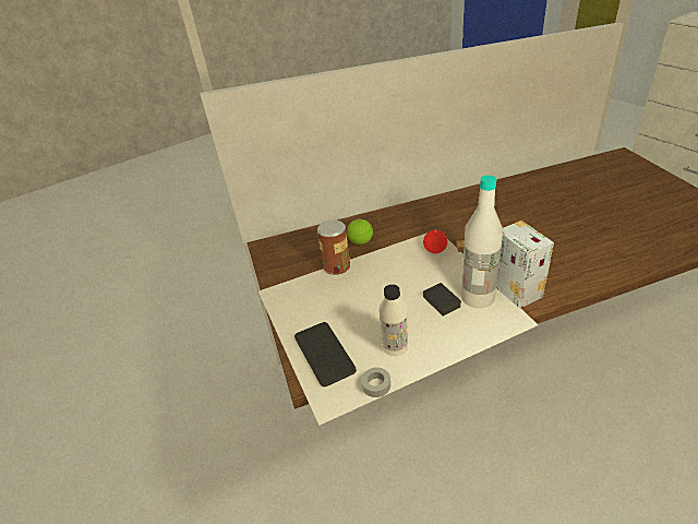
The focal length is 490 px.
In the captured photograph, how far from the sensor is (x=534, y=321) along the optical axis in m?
1.036

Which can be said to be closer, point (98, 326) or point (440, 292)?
point (440, 292)

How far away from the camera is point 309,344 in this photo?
1022 mm

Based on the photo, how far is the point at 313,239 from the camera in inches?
52.21

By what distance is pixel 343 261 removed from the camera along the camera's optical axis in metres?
1.176

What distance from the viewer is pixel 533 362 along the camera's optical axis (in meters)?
1.731

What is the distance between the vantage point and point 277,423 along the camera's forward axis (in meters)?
1.663

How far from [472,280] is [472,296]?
46 mm

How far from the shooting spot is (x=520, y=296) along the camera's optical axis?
1.027 meters

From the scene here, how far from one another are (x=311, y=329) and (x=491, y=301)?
396mm

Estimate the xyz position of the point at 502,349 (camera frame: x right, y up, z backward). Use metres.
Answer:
(0.573, -0.328, -1.794)

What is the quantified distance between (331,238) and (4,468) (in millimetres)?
1360

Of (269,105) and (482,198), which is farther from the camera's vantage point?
(269,105)

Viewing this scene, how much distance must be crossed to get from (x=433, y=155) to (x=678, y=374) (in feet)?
3.766

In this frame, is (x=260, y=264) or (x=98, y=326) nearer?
(x=260, y=264)

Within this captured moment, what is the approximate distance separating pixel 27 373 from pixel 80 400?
0.954 feet

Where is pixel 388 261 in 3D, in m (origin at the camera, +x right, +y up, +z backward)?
(0.100, 0.001, -1.221)

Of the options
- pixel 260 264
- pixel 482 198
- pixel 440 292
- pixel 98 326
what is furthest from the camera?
pixel 98 326

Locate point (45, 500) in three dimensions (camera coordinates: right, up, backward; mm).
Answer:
(-899, -709, -1550)

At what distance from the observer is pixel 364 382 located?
0.918 m

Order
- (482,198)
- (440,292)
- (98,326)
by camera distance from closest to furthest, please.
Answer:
(482,198) → (440,292) → (98,326)

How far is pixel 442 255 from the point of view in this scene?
1.217m

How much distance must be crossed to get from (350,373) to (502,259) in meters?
0.407
